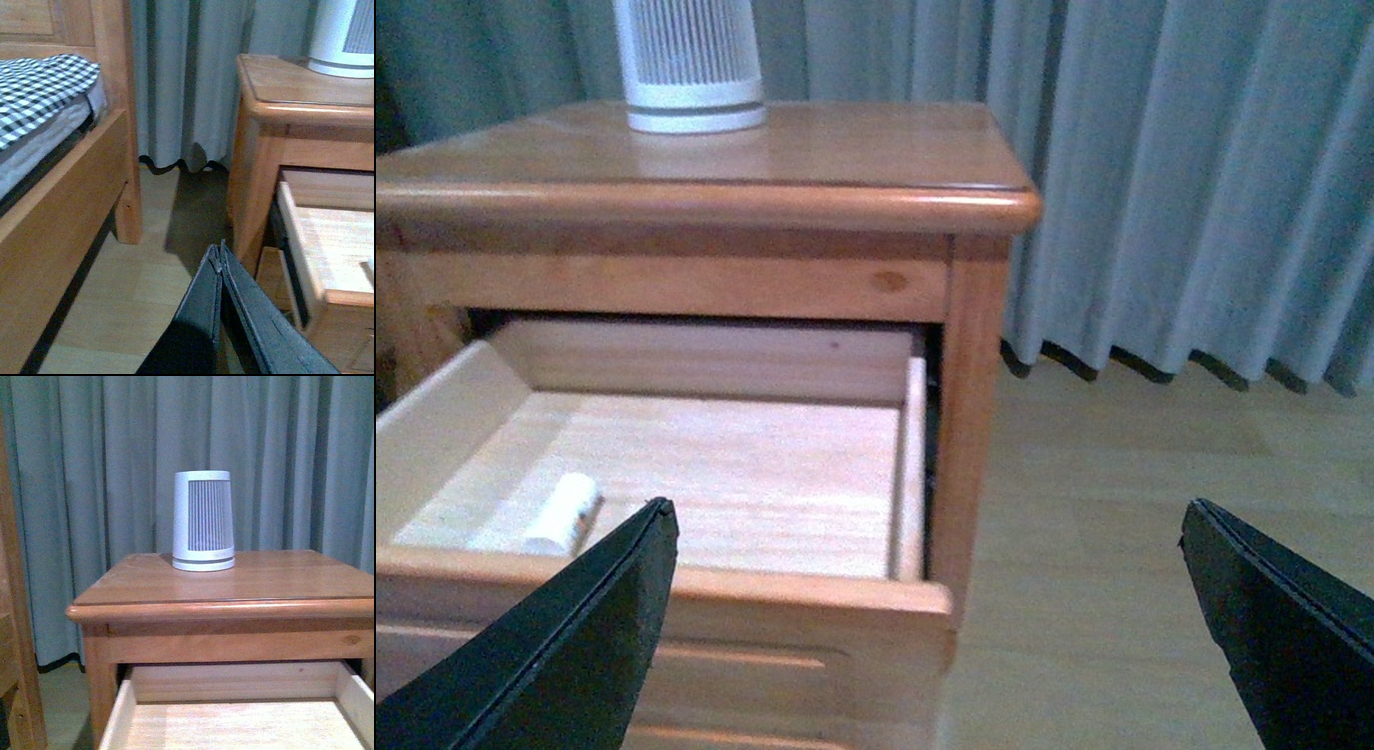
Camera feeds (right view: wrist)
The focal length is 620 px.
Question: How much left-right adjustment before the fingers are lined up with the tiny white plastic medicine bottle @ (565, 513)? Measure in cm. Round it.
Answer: 19 centimeters to the left.

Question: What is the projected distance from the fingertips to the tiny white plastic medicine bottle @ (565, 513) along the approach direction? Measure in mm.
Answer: ~198 millimeters.

